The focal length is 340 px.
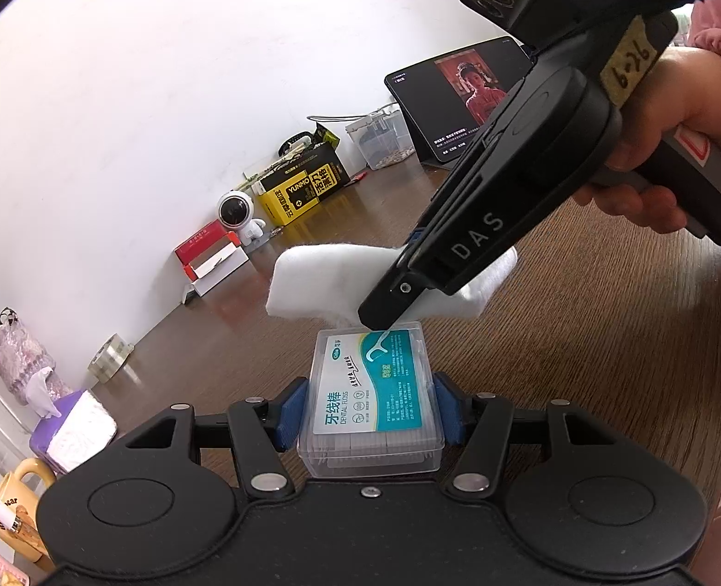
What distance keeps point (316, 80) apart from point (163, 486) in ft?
3.249

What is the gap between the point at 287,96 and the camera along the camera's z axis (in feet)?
2.610

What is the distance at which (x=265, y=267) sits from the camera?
0.545 m

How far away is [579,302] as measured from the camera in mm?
172

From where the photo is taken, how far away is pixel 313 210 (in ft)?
2.432

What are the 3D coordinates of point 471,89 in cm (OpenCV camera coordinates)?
(20.2, -37.8, 54.8)

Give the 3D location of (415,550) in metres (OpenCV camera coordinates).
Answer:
(0.008, 0.039, 0.042)

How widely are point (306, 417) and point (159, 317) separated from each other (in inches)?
27.77

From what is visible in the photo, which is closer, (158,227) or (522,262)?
(522,262)

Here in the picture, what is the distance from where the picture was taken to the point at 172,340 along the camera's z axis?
497 mm

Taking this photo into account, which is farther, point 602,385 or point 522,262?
point 522,262

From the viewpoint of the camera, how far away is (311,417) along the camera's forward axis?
0.410 feet

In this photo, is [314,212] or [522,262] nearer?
[522,262]

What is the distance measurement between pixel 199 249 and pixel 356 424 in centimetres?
61.0

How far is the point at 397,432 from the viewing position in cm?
11.6

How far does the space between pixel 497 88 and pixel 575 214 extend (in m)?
0.447

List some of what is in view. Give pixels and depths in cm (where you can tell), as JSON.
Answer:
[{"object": "tablet", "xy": [455, 106], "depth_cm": 55.3}, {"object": "clear plastic dental floss container", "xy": [370, 401]}, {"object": "tissue", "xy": [317, 281]}]

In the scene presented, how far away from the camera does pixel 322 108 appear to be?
85.2 cm
